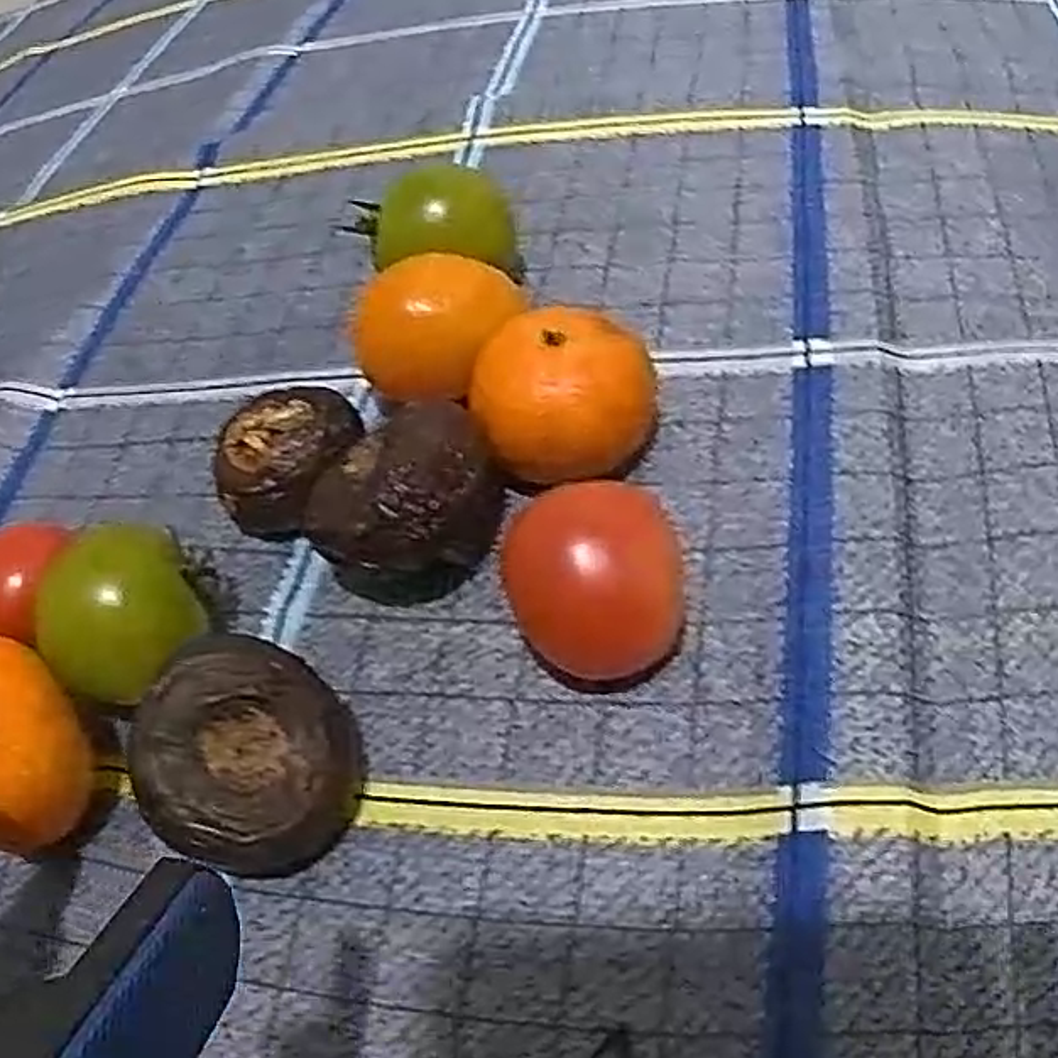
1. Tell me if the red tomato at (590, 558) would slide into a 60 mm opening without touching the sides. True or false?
True.
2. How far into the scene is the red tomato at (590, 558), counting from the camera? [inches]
About 6.7 in.
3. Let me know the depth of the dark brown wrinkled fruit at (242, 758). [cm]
About 16.0 cm.
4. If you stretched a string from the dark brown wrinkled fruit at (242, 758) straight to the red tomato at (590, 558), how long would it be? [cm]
About 6.7 cm.
